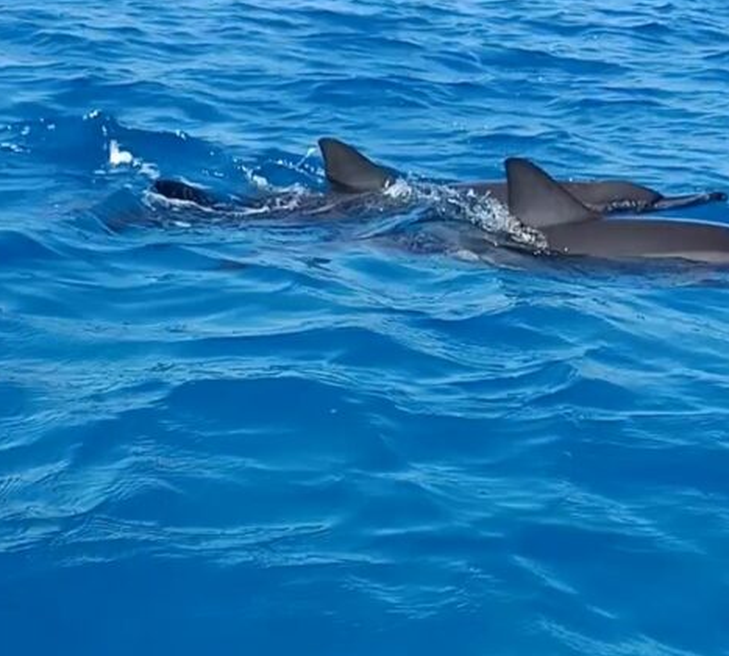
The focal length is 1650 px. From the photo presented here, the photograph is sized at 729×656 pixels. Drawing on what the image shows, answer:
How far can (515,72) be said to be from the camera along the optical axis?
1535cm

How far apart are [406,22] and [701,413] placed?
1068cm

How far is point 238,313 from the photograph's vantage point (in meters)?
8.33

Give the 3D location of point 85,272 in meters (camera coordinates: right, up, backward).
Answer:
(-1.49, 0.30, -8.80)

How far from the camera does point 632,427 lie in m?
7.02

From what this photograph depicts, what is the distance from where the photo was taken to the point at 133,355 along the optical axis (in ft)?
24.8

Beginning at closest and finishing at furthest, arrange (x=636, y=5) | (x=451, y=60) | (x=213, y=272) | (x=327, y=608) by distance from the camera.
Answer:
(x=327, y=608)
(x=213, y=272)
(x=451, y=60)
(x=636, y=5)

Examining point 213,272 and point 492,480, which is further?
point 213,272

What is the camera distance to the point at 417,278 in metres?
9.00

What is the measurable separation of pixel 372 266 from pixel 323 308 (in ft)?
2.84

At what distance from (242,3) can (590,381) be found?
1083 centimetres

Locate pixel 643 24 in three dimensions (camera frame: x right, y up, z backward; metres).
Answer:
(3.04, 3.30, -18.03)

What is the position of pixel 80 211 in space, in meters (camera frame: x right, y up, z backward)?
(-1.71, 0.70, -9.97)

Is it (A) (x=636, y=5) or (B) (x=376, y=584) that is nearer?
(B) (x=376, y=584)

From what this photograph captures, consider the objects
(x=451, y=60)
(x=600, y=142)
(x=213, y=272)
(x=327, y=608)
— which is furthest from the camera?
(x=451, y=60)

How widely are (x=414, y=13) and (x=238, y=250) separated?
29.1ft

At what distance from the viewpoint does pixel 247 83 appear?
1427 centimetres

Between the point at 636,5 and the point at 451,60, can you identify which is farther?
the point at 636,5

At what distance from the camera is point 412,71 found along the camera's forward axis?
49.2 ft

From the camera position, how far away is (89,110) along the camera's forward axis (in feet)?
41.9

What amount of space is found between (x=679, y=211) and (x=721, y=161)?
192cm

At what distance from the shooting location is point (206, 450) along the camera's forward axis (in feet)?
21.6

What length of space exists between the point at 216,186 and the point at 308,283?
2.53 m
